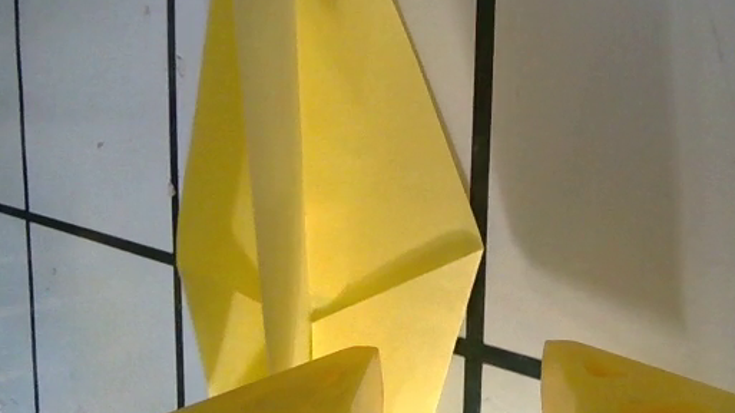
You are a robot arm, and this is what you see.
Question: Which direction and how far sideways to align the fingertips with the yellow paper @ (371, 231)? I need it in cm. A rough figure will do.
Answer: 2 to the left

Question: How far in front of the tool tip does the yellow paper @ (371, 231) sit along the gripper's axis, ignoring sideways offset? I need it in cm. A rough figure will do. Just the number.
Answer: 3

